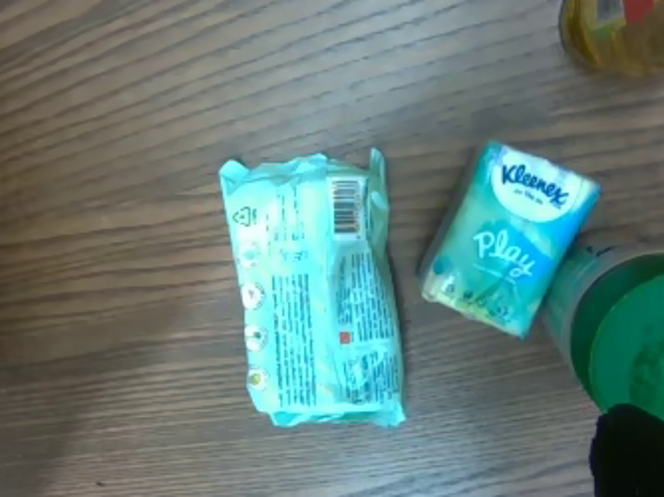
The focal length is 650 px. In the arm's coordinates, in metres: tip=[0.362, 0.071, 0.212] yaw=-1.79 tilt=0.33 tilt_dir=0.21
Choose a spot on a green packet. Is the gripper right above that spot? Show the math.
Green packet: pixel (307, 203)
Spot straight below the gripper: (350, 221)
Error right in the picture ≈ -0.020 m
Error up in the picture ≈ 0.007 m
Picture right, in the arm's axes = (cos(yaw), sin(yaw)) = (cos(-1.79), sin(-1.79)) = (-0.217, -0.976)
Picture up, in the arm's axes = (-sin(yaw), cos(yaw)) = (0.976, -0.217)
Move = error right × picture right + error up × picture up = -0.020 × (-0.217, -0.976) + 0.007 × (0.976, -0.217) = (0.011, 0.018) m
New position = tip + move = (0.362, 0.071) + (0.011, 0.018) = (0.373, 0.089) m
Length of the move = √(0.011² + 0.018²) = 0.021 m
Lined up (within 0.02 m)? 0.021 ≥ 0.02, so no
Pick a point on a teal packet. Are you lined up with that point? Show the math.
Teal packet: pixel (523, 201)
Spot straight below the gripper: (350, 221)
Error right in the picture ≈ 0.072 m
Error up in the picture ≈ 0.012 m
Picture right, in the arm's axes = (cos(yaw), sin(yaw)) = (cos(-1.79), sin(-1.79)) = (-0.217, -0.976)
Picture up, in the arm's axes = (-sin(yaw), cos(yaw)) = (0.976, -0.217)
Move = error right × picture right + error up × picture up = 0.072 × (-0.217, -0.976) + 0.012 × (0.976, -0.217) = (-0.004, -0.073) m
New position = tip + move = (0.362, 0.071) + (-0.004, -0.073) = (0.358, -0.002) m
Length of the move = √((-0.004)² + (-0.073)²) = 0.073 m
Lined up (within 0.02 m)? 0.073 ≥ 0.02, so no
